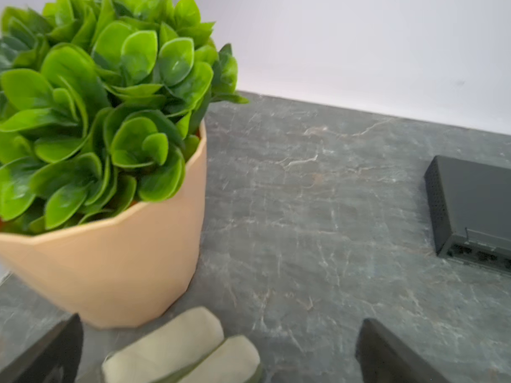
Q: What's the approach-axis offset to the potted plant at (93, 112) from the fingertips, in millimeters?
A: 54 mm
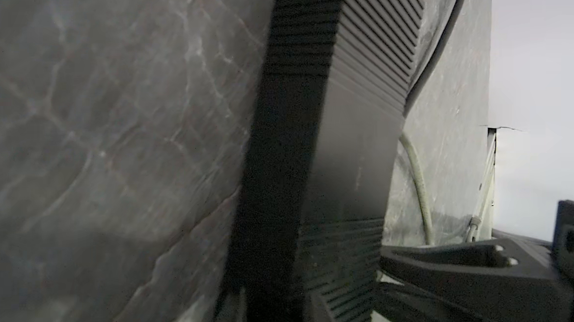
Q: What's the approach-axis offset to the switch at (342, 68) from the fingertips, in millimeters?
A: 35 mm
